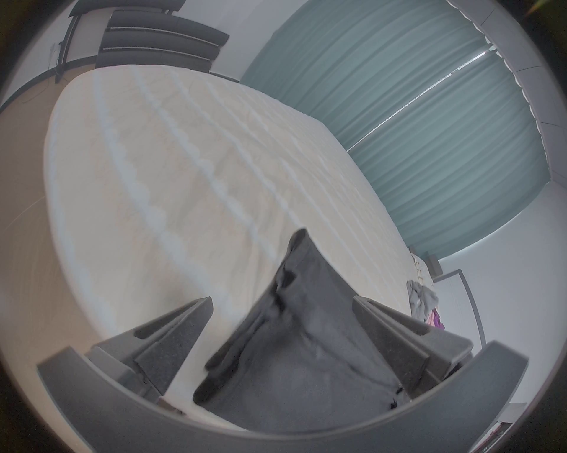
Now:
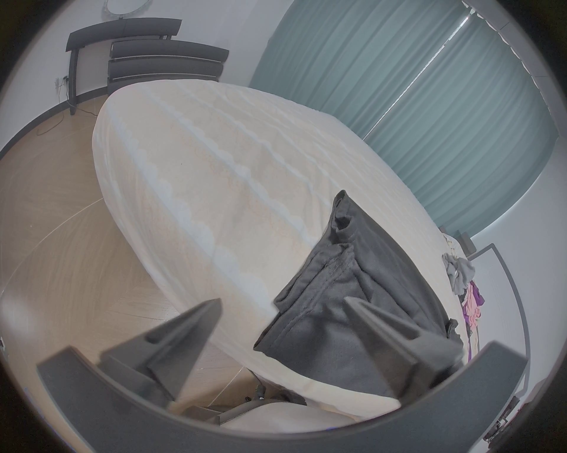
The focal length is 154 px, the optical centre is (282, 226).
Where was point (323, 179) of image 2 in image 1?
[278, 214]
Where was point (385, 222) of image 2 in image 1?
[348, 261]
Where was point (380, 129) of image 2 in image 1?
[367, 143]
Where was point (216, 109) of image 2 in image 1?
[161, 110]
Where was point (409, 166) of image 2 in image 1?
[389, 183]
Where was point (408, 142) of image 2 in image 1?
[392, 161]
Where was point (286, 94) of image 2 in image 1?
[278, 91]
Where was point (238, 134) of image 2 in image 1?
[173, 151]
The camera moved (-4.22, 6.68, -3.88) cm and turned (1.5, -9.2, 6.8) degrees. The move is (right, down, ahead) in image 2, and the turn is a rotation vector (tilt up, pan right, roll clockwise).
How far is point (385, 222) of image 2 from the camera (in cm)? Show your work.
In image 1: (348, 261)
Lens distortion: too large to triangulate
Estimated depth ≈ 29.4 cm
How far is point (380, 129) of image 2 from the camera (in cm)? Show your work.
In image 1: (367, 143)
Lens distortion: too large to triangulate
Estimated depth ≈ 119.8 cm
